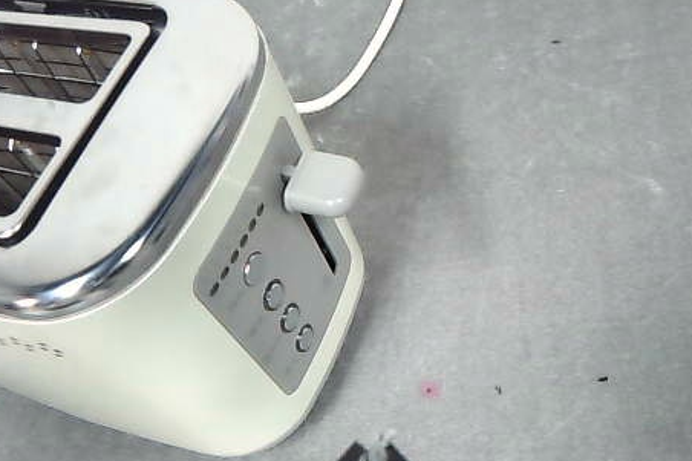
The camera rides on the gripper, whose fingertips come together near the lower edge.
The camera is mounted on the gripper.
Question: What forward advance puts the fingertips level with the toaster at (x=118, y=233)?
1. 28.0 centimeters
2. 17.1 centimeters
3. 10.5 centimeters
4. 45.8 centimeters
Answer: 3

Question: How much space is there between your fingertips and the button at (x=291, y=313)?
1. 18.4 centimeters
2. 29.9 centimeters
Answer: 1

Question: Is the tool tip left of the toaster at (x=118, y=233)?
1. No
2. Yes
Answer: 1

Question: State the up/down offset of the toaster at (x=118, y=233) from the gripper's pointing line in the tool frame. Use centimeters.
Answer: Up 1.8 centimeters.

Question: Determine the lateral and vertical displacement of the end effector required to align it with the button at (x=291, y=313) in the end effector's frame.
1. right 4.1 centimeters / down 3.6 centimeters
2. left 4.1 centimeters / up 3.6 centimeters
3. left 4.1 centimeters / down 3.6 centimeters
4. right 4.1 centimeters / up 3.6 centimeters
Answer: 3

